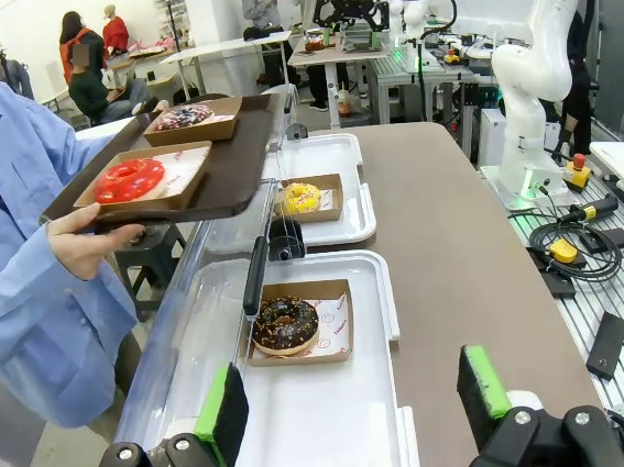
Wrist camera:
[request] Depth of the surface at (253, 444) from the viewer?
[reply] around 0.399 m
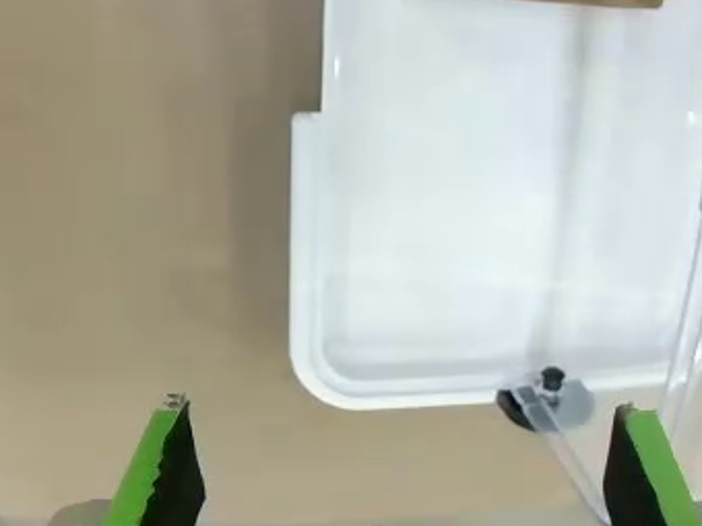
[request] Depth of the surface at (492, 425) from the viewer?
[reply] around 0.506 m
